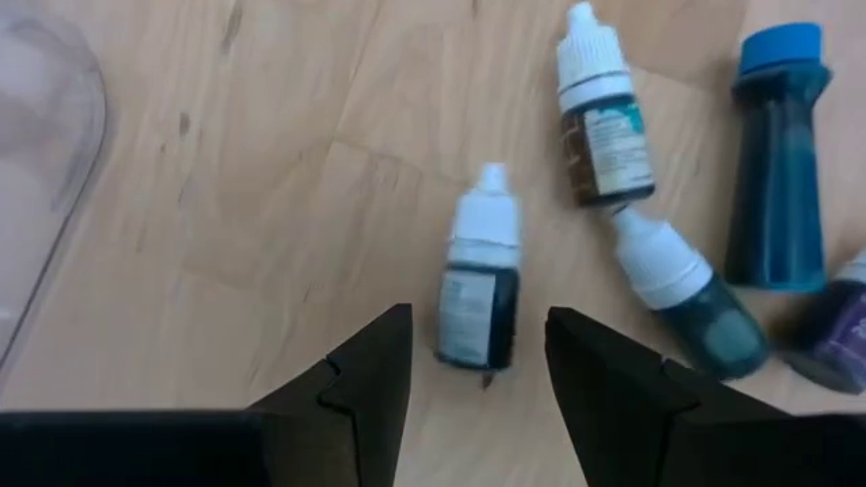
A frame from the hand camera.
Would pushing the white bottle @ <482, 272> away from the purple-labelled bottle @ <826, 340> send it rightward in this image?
No.
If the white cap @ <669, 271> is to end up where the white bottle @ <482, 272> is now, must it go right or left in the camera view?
Left.
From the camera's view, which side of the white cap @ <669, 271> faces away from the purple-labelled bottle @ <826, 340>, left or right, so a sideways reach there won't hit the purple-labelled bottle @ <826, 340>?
Left.
